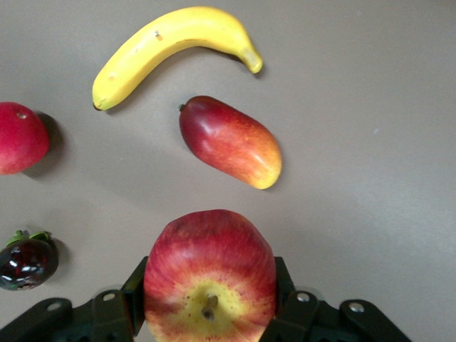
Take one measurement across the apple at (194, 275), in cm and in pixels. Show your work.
Physical size ≈ 5.9 cm
Edges: (144, 275), (275, 275)
Apparent size = 275 - 144 = 131 px
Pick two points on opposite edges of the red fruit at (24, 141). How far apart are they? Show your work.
Physical size ≈ 6.9 cm
Edges: (24, 106), (24, 169)
Apparent size = 169 - 106 = 63 px
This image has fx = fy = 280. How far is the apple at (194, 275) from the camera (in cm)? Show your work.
Distance = focal length * physical size / apparent size = 280 * 5.9 / 131 = 12.6 cm
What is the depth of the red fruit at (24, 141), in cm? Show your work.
Distance = focal length * physical size / apparent size = 280 * 6.9 / 63 = 30.7 cm
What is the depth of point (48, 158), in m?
0.340
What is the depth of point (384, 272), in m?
0.315
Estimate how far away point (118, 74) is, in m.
0.289
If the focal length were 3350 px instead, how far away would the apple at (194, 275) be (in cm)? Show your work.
Distance = focal length * physical size / apparent size = 3350 * 5.9 / 131 = 150.9 cm
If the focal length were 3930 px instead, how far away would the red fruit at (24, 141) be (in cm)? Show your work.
Distance = focal length * physical size / apparent size = 3930 * 6.9 / 63 = 430.4 cm
